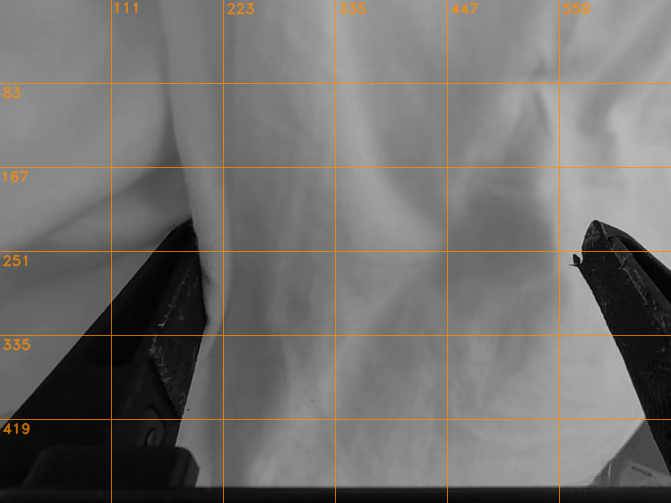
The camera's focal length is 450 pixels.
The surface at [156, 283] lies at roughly 95 mm from the camera.
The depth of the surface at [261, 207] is 113 mm.
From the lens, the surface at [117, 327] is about 85 mm away.
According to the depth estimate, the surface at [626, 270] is 98 mm from the camera.
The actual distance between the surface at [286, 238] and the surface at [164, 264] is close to 31 mm.
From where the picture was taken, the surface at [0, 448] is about 64 mm away.
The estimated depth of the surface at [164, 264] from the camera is 97 mm.
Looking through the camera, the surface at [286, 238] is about 116 mm away.
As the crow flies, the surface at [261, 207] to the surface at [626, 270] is 88 mm.
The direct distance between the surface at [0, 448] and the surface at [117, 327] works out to 25 mm.
